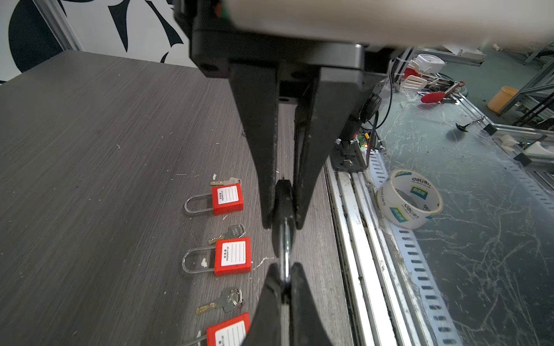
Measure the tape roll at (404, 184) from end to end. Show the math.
Actual span ≈ 9.9 cm
Edges: (389, 219), (428, 180)
Span in pixels = √((428 − 389)² + (219 − 180)²) = 55 px
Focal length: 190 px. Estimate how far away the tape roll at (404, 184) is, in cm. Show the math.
Distance from the camera = focal length × actual span ÷ span in pixels = 190 × 9.9 ÷ 55 = 34.2 cm
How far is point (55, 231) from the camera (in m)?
0.257
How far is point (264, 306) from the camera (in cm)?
6.7
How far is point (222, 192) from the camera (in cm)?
30.7
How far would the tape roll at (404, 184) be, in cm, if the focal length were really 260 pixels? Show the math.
Distance from the camera = focal length × actual span ÷ span in pixels = 260 × 9.9 ÷ 55 = 46.8 cm
